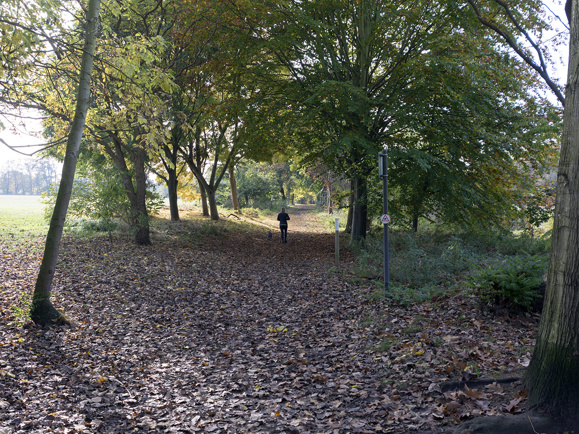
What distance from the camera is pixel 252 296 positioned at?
30.2 feet

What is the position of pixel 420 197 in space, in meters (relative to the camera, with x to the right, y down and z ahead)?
(4.89, -0.73, 13.64)

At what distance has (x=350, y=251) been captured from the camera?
14.8m

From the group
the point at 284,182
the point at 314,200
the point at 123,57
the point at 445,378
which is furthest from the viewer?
the point at 314,200

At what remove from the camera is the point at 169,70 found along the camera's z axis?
26.1ft

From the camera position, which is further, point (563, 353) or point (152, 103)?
point (152, 103)

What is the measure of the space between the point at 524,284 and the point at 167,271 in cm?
887

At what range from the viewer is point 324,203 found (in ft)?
173

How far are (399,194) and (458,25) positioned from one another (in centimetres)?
674

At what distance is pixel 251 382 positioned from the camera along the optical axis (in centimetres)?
496

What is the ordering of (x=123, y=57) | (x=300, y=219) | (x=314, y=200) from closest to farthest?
(x=123, y=57) < (x=300, y=219) < (x=314, y=200)

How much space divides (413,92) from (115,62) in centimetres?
877

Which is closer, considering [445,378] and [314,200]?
[445,378]

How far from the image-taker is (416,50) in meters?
12.6

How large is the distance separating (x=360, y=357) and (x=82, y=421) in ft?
11.8

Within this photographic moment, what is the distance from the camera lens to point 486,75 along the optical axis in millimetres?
10376

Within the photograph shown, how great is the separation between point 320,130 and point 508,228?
26.3 ft

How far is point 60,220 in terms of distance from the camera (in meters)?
6.68

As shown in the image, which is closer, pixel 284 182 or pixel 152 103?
pixel 152 103

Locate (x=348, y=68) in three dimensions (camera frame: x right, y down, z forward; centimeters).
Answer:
(230, -582, 1433)

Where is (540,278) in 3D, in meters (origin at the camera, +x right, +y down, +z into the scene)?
(3.80, 0.93, 5.54)

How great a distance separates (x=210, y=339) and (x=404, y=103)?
9.31m

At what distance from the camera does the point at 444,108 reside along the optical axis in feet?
39.4
